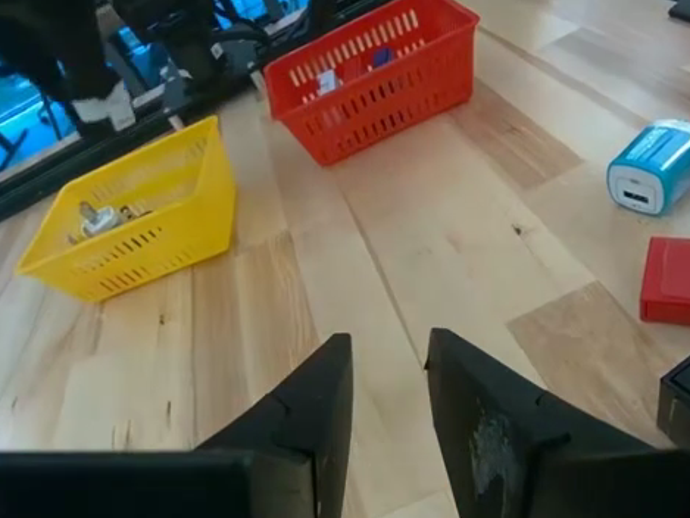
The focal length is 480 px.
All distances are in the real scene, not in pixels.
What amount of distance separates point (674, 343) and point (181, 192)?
1.210 feet

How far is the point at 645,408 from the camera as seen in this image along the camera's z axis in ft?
0.560

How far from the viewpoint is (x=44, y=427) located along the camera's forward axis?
296mm

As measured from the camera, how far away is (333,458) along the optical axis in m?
0.072

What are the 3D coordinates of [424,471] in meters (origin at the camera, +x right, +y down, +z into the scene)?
(0.032, 0.084, 0.187)

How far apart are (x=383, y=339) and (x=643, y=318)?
0.114 m

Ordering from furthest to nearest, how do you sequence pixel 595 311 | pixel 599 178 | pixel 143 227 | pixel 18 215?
pixel 18 215
pixel 143 227
pixel 599 178
pixel 595 311

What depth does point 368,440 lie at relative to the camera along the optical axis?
205 millimetres

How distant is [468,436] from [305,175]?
0.317 meters

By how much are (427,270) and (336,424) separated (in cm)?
19.4

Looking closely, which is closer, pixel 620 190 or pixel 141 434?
pixel 620 190

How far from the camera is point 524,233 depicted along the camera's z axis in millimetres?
249

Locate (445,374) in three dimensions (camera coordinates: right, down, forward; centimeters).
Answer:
(1.9, 2.2, 8.9)

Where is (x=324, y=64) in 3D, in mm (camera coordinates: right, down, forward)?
(-18, -167, 411)

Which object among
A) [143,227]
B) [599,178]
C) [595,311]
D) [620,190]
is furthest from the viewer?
[143,227]

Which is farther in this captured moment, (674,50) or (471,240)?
(674,50)

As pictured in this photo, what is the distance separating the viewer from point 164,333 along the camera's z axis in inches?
12.31

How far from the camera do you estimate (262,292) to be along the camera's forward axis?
0.988 feet

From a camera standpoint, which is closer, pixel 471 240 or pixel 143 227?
pixel 471 240

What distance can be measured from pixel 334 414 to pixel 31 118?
4728 mm

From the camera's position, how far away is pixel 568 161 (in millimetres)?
272

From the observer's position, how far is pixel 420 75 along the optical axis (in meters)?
0.327

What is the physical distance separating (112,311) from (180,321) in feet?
0.245
